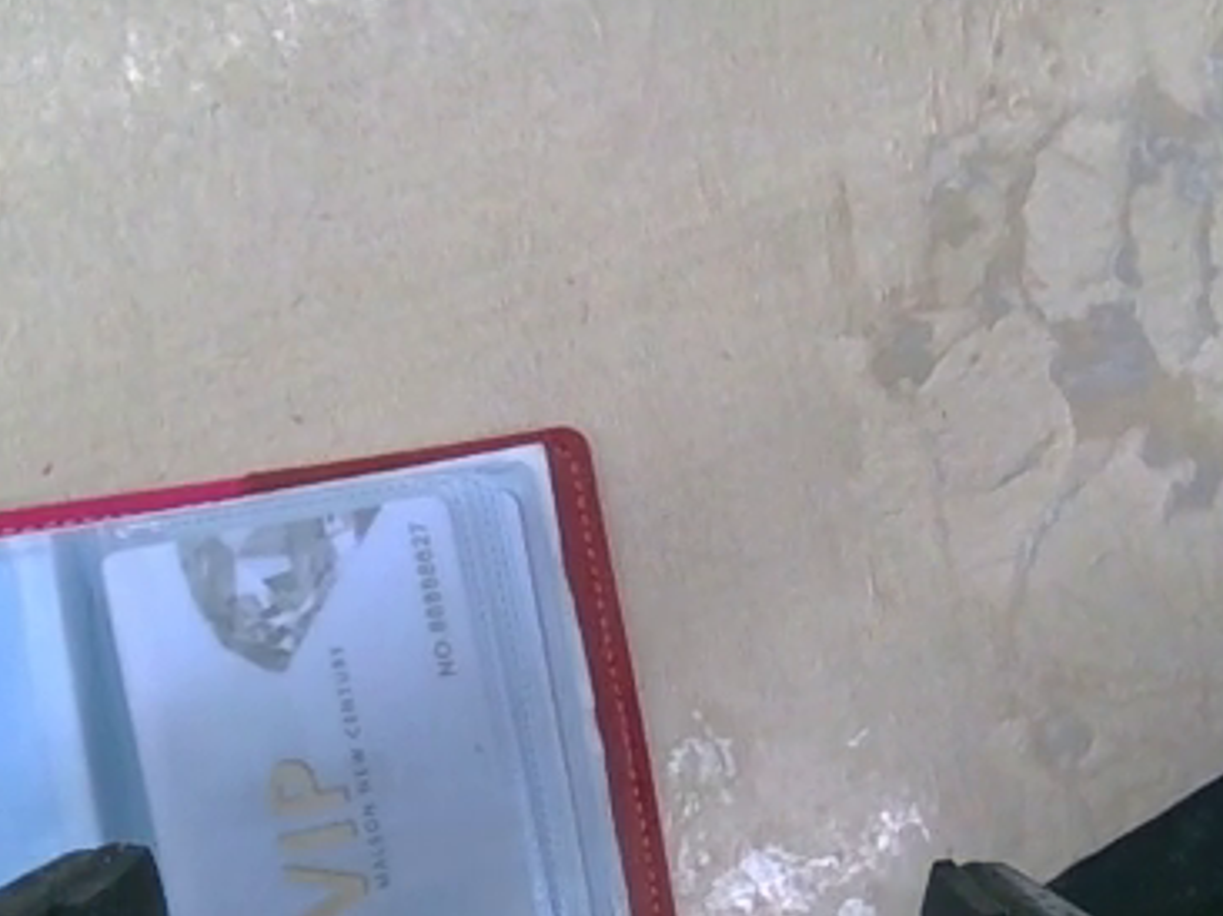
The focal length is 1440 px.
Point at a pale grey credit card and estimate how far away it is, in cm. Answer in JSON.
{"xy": [329, 760], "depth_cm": 22.4}
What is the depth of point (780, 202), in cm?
26.7
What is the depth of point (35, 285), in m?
0.227
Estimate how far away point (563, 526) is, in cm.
24.3
